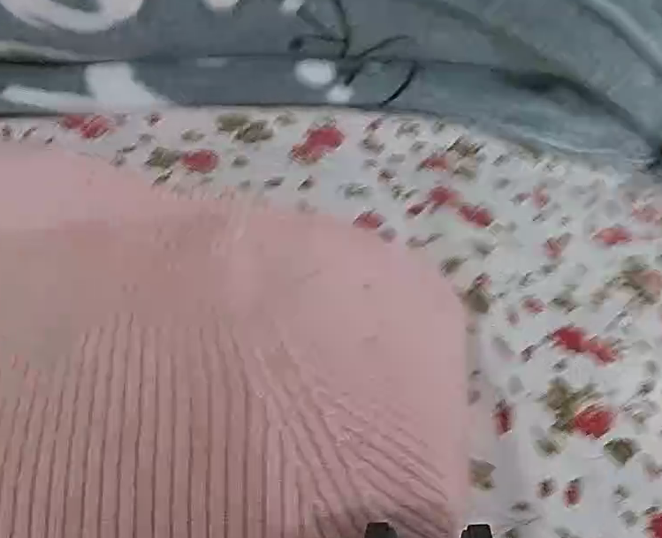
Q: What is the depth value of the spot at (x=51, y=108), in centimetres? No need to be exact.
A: 28 centimetres
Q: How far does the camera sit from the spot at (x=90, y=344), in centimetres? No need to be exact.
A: 15 centimetres
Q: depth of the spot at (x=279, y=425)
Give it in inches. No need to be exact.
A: 6 inches
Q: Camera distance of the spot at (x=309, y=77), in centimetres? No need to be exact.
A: 32 centimetres
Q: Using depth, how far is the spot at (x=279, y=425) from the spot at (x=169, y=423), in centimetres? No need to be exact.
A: 3 centimetres
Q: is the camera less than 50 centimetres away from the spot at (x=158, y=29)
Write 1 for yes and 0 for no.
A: 1
